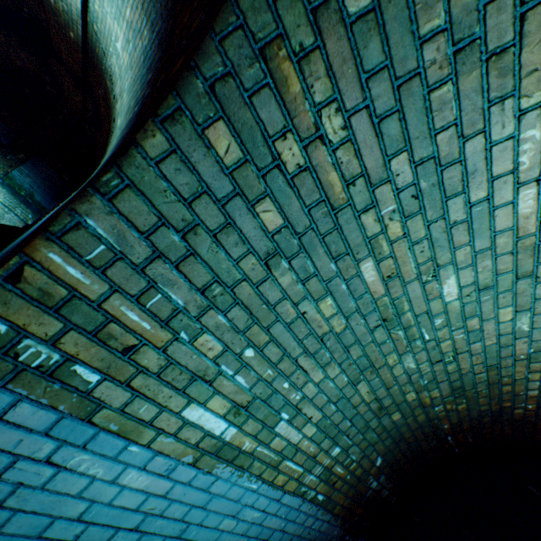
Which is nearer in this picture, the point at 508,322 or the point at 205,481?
the point at 205,481

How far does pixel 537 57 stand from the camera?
2.91 ft

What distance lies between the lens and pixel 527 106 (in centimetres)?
98

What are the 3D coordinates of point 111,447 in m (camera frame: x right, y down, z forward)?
(-0.66, 0.74, 1.12)

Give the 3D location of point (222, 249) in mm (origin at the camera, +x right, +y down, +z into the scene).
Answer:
(-191, -83, 1080)

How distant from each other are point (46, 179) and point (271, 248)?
1527 centimetres

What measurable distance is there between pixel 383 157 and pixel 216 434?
1531 mm

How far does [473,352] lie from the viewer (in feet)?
6.44

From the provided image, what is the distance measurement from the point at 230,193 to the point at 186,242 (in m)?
0.24

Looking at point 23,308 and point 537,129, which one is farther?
point 537,129

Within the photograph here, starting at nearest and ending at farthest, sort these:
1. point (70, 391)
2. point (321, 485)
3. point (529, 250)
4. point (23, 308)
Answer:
point (23, 308), point (70, 391), point (529, 250), point (321, 485)

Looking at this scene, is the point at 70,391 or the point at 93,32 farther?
the point at 93,32

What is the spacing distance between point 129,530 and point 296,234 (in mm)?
1609

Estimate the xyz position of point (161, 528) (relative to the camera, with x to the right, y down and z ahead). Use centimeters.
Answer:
(-56, 134, 140)

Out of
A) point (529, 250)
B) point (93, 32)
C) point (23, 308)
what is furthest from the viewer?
point (93, 32)

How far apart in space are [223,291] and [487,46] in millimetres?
1244

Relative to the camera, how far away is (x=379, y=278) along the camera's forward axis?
4.70 ft

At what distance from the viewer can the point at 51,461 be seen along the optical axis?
1.01 m

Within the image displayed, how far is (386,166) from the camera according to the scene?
43.1 inches

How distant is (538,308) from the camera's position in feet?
5.41

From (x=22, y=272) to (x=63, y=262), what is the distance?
0.34 feet

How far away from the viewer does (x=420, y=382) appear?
2.12 metres

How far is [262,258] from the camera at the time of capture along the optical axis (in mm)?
1167
